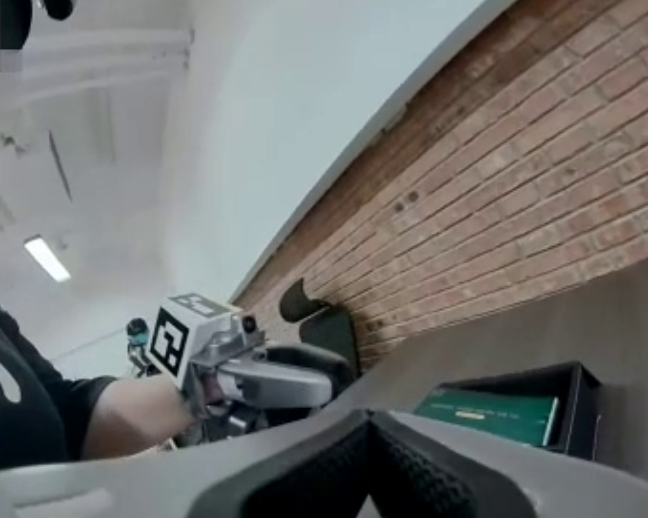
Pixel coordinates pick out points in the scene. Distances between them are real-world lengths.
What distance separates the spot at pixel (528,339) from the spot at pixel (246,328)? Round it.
56 cm
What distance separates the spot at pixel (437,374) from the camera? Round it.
62 cm
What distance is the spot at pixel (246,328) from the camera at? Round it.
29 cm
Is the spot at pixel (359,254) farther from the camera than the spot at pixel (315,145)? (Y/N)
Y
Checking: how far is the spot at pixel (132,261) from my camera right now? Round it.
390 cm
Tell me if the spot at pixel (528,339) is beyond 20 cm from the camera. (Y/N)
Y
